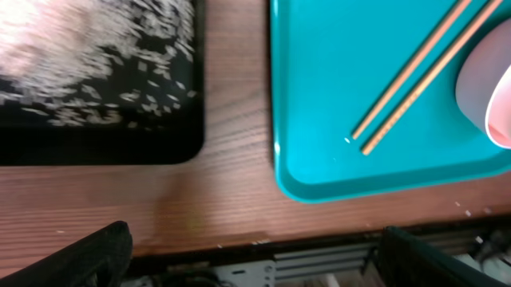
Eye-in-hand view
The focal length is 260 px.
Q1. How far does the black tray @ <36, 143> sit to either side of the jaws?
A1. left: 16.9 cm

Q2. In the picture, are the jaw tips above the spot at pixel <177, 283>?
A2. yes

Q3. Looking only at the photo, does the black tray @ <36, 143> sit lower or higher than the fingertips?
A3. higher

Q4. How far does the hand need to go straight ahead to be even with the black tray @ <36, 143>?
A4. about 10.7 cm

